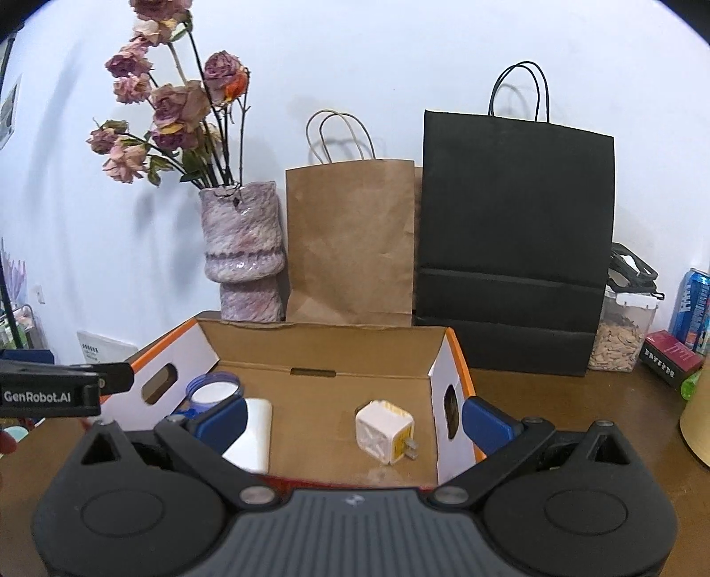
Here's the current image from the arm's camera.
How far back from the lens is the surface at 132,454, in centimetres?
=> Approximately 6.1 cm
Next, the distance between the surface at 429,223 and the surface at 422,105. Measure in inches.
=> Approximately 8.3 in
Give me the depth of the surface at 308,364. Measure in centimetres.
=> Approximately 41.2 cm
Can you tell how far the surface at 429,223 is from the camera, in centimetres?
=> Approximately 37.9 cm
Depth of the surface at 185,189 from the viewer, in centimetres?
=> Approximately 57.6 cm
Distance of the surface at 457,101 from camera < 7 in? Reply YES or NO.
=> NO
